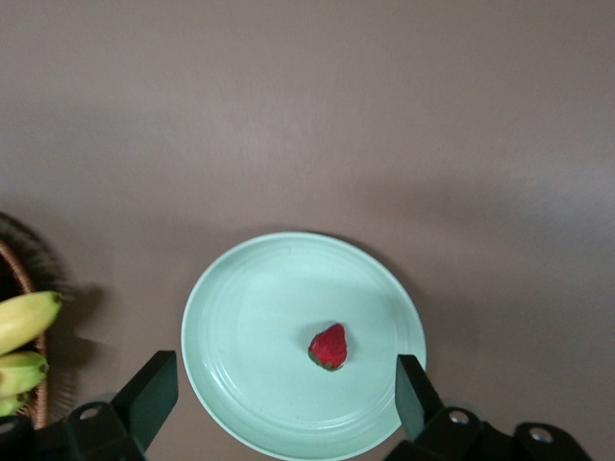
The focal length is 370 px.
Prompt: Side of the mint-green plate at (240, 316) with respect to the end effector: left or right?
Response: For alignment with the mint-green plate at (240, 316), the direction of travel is left.

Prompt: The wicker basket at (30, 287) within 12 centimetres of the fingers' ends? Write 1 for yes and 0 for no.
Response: 0

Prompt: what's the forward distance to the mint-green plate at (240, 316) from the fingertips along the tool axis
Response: The mint-green plate at (240, 316) lies ahead of the gripper tips, along the gripper axis, by 15.7 centimetres.

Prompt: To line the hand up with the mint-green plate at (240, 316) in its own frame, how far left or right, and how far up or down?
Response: The alignment correction needed for the mint-green plate at (240, 316) in the end effector's frame is 5.0 centimetres left and 2.3 centimetres down.

